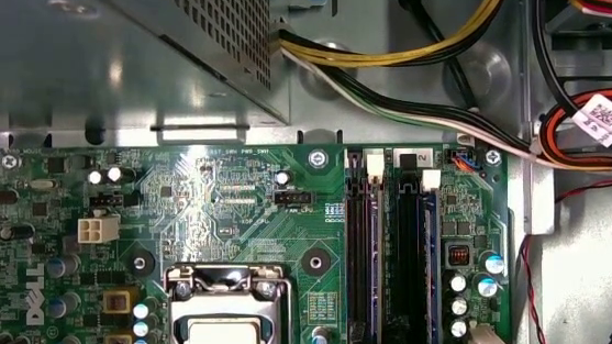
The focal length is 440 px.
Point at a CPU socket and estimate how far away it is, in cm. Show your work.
Location: (231, 311)
Opposite edges: (169, 339), (292, 333)
Apparent size = √((292 − 169)² + (339 − 333)²) = 123 px
Physical size ≈ 5.0 cm
Distance from the camera = focal length × physical size / apparent size = 440 × 5.0 / 123 = 17.9 cm
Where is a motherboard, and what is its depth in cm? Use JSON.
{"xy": [171, 275], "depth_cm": 18.0}
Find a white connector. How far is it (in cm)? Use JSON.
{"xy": [96, 231], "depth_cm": 17.4}
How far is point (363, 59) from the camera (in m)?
0.159
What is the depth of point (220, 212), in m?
0.184
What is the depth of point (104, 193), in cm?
18.5
